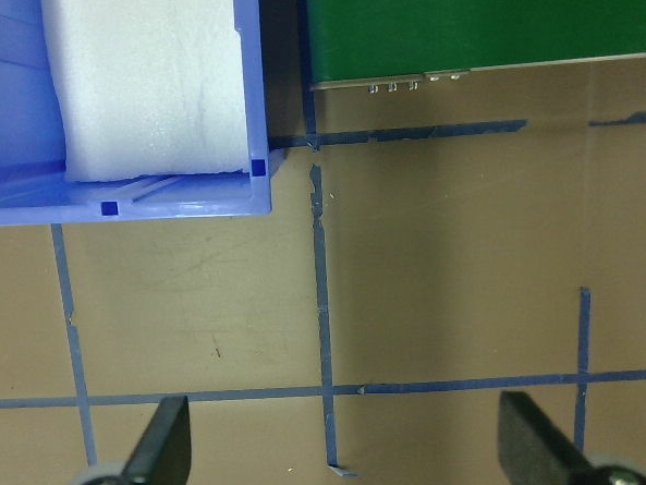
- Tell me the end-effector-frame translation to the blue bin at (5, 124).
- Left: 22.1 cm, up: 10.5 cm and forward: 20.5 cm
